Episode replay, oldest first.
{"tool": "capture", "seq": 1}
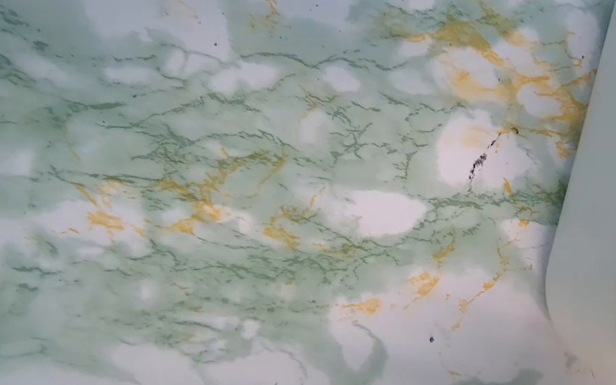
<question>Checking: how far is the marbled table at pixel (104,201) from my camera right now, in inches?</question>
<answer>8.7 inches</answer>
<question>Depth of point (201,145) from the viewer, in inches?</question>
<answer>8.9 inches</answer>
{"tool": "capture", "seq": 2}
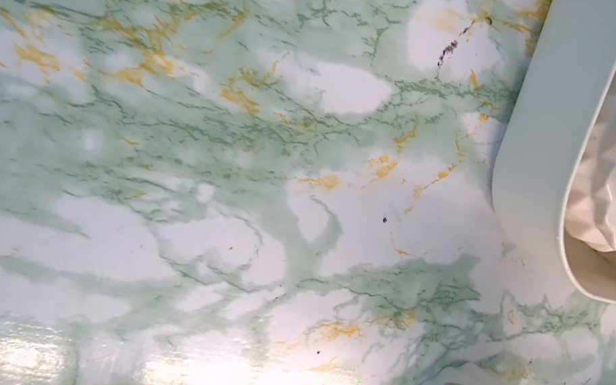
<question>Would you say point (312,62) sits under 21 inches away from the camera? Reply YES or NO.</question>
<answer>YES</answer>
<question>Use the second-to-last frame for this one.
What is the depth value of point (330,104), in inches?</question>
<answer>9.2 inches</answer>
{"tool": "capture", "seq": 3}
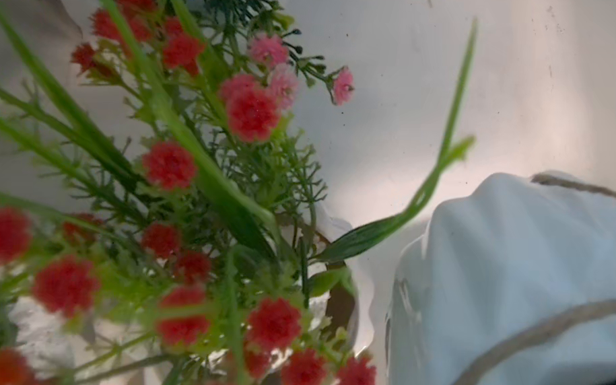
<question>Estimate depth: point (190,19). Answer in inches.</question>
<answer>4.3 inches</answer>
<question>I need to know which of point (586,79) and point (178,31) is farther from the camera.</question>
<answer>Point (586,79)</answer>
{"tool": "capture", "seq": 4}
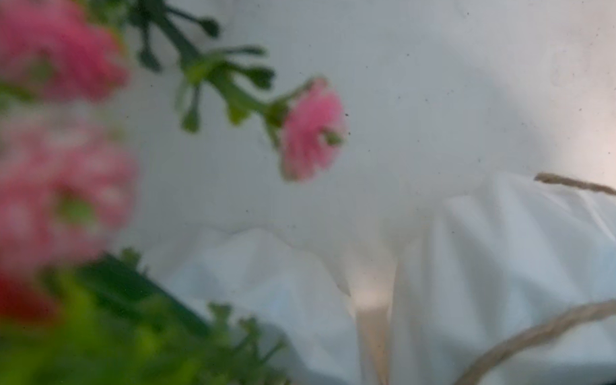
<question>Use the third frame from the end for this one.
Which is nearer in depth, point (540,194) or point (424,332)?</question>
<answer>Point (540,194)</answer>
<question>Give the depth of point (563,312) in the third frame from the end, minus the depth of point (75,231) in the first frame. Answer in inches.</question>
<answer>3.5 inches</answer>
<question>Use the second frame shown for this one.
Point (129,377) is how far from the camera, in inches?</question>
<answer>9.4 inches</answer>
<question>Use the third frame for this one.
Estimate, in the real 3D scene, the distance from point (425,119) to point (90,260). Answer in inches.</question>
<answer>8.0 inches</answer>
